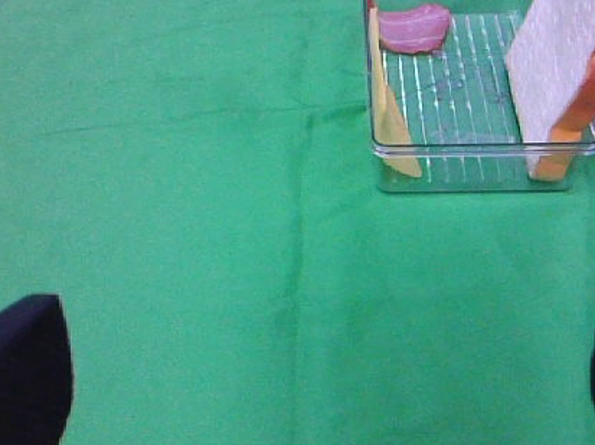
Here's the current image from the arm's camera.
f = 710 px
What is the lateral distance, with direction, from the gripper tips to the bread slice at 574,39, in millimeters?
My estimate is 140 millimeters to the right.
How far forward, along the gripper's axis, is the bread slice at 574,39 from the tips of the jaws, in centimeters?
29 centimeters or so.
